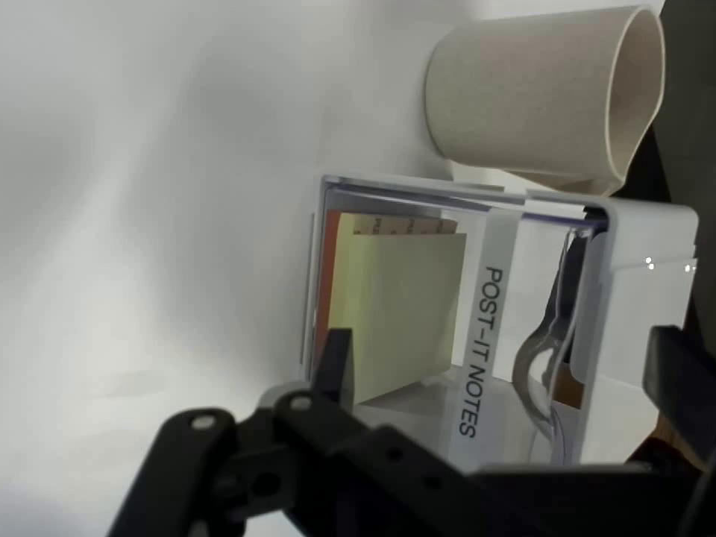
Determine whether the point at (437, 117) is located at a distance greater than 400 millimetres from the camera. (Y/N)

N

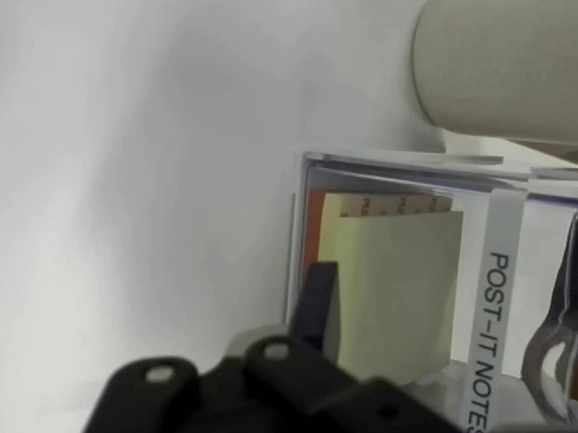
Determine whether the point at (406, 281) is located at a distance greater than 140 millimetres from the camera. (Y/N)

Y

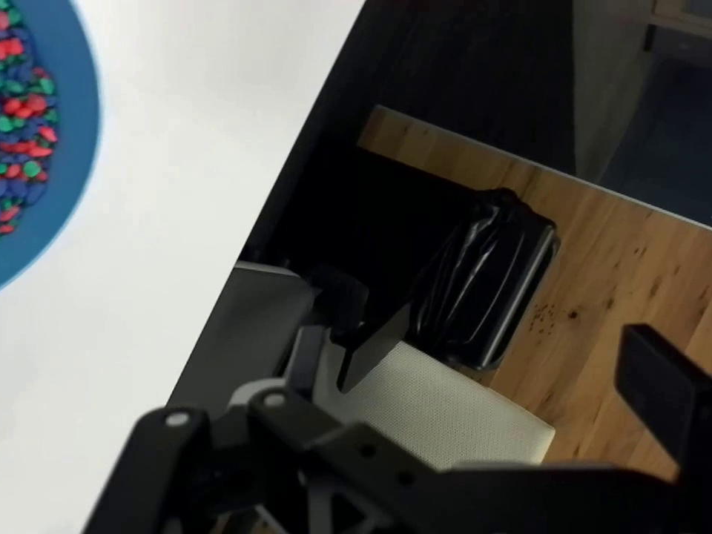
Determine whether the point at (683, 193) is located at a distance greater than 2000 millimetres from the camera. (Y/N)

Y

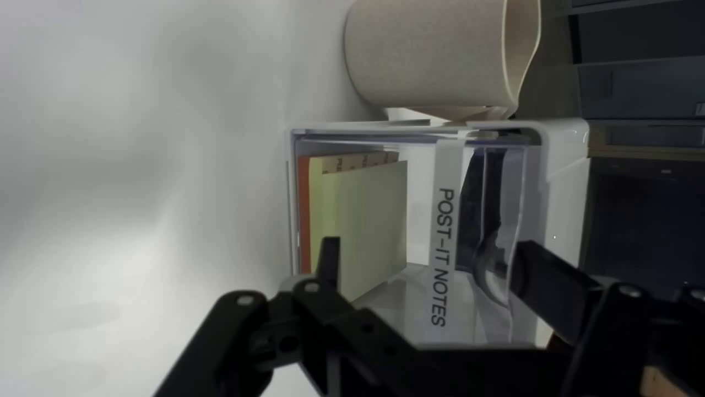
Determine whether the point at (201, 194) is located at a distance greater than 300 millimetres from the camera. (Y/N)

N

